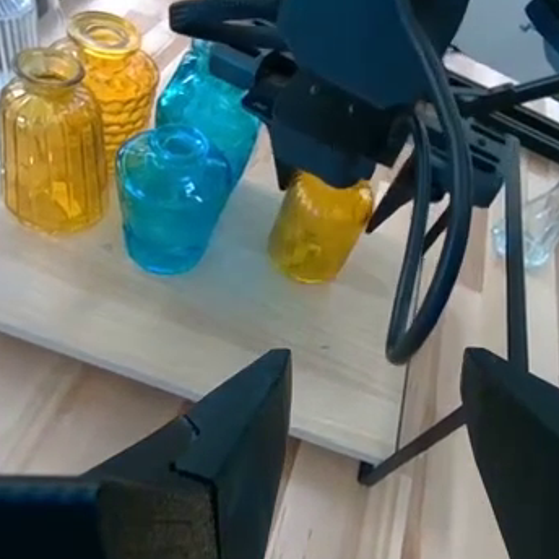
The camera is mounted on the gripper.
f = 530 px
The amber seen at x=103, y=39: still ahead of the fingertips after they advance 50 cm in the direction they face? Answer in JSON.
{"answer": false}

what's the side-to-side gap from the fingers to the amber seen at x=103, y=39
(Unit: centimetres) Answer in JSON. Use signs: + is right.
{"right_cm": -16.1}

Going 11 cm along the direction the fingers point: short of the amber-yellow vase seen at x=52, y=150 still? Answer in JSON.
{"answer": true}

